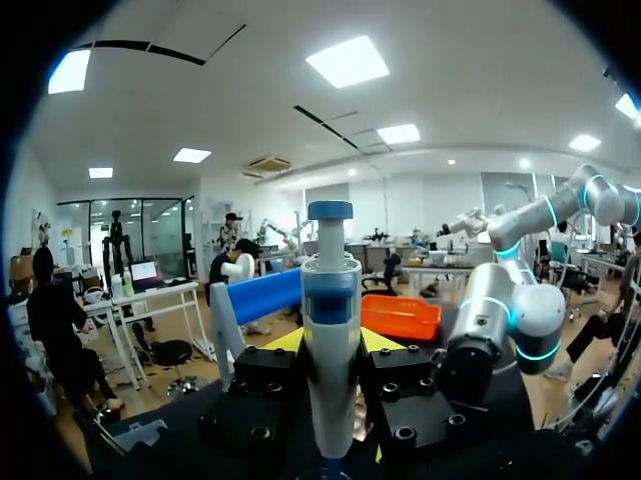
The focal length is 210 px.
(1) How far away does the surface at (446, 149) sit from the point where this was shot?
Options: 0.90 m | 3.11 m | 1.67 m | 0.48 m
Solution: 3.11 m
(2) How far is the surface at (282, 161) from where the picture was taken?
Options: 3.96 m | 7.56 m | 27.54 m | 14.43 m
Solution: 3.96 m
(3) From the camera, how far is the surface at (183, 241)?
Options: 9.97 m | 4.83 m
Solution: 4.83 m
